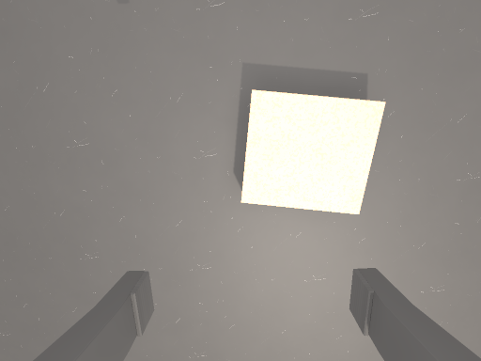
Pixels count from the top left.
Operator: On which side, left or right, of the fingers is the box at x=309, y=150?
Robot: right
Operator: how far sideways is the spot at x=222, y=204 from the tool tip
Robot: left by 3.9 centimeters
Operator: Are your fingers closer to the spot at x=34, y=44 or the spot at x=176, y=63?
Robot: the spot at x=176, y=63
Operator: Find how much the box is above or below the end effector axis, per the wrist camera.
Robot: up by 3.8 centimeters
Operator: Does the TCP fall short of the spot at x=222, y=204 after 15 centimeters along its heading? Reply YES or NO.
Robot: YES
